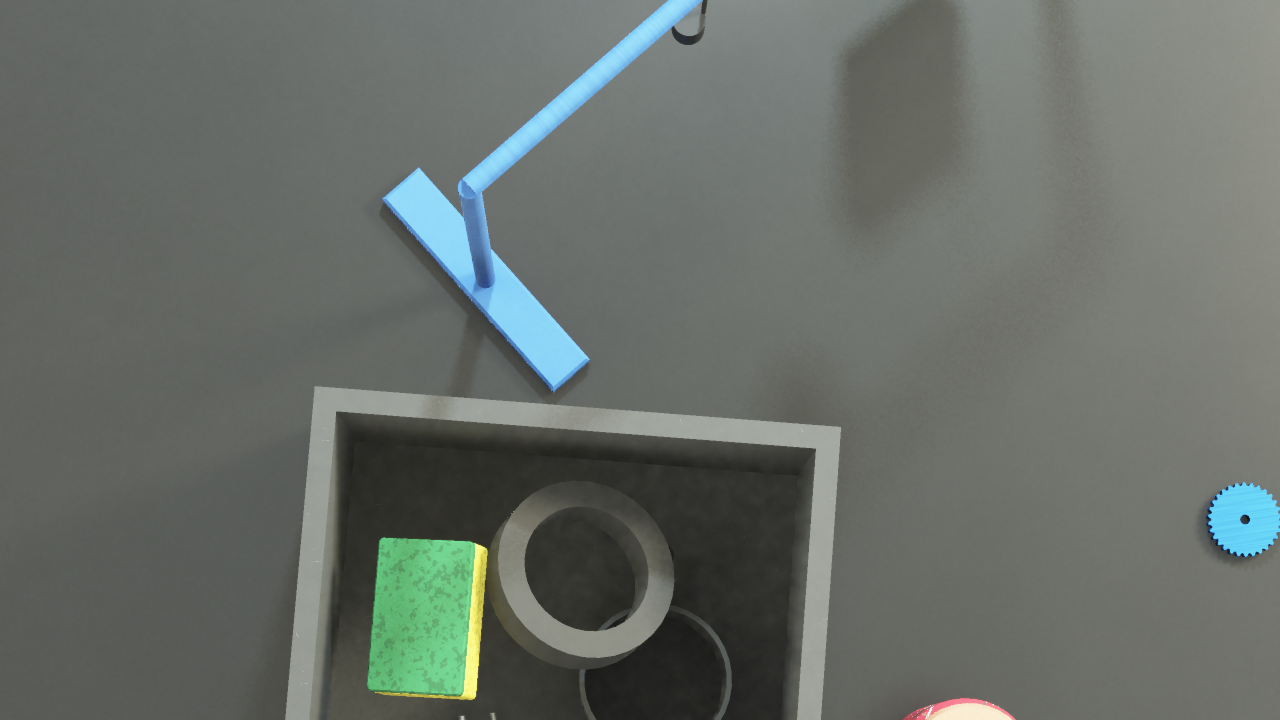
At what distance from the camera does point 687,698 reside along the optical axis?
211.7cm

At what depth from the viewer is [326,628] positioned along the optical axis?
202.4 centimetres

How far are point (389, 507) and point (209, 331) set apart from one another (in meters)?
0.157

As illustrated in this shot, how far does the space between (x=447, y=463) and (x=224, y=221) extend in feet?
0.674

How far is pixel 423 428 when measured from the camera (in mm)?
2029

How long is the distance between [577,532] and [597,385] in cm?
9.2

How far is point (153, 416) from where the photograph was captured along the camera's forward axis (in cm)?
213.9

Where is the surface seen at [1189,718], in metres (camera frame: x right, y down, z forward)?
(0.337, 0.220, 2.127)

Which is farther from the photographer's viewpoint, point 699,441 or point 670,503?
point 670,503

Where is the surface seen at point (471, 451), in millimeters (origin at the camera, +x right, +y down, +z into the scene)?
(-104, 56, 2137)

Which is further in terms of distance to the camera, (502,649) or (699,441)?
(502,649)

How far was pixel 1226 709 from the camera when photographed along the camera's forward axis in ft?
6.983

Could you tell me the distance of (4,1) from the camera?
7.121 ft

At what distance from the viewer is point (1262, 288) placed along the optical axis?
7.092 feet

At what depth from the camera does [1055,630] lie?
2133 mm

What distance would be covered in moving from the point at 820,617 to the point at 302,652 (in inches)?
11.52

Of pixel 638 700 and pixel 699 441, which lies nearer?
pixel 699 441
